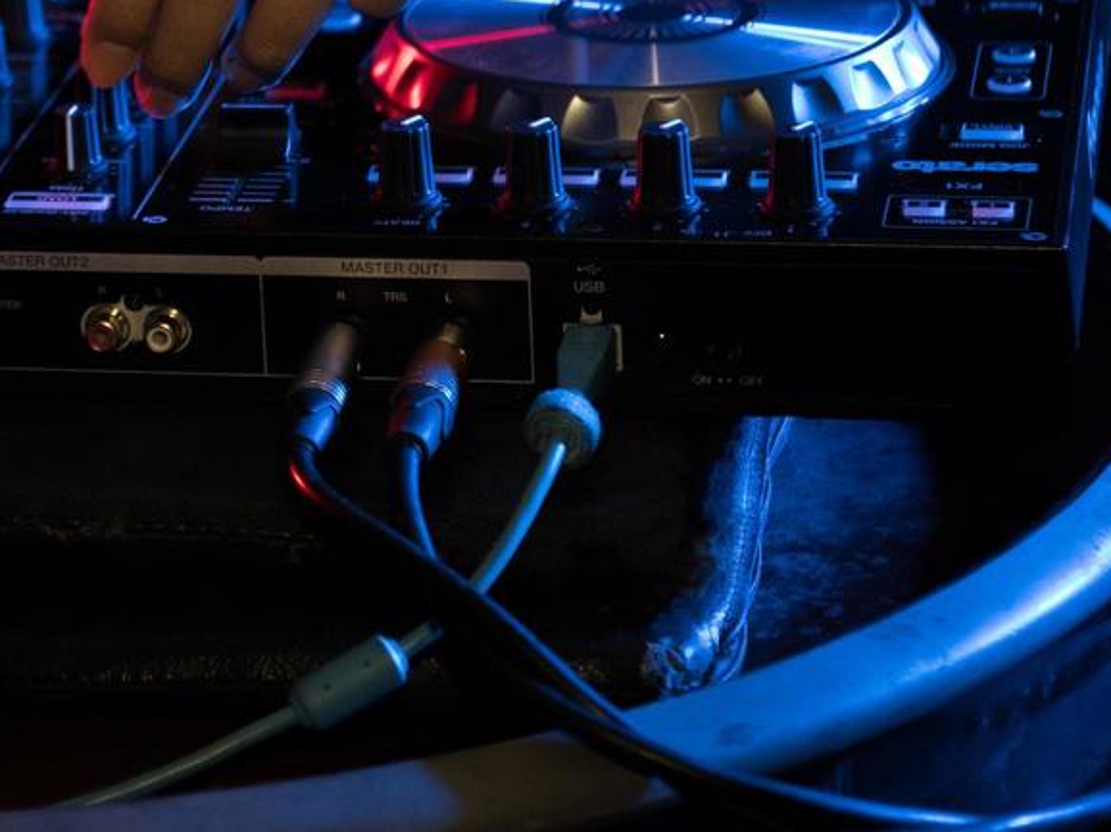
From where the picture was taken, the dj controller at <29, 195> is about 38.2 inches away.
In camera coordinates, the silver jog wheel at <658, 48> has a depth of 39.1 inches.
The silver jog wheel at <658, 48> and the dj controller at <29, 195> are 6.2 inches apart.
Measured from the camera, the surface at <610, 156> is 37.9 inches away.
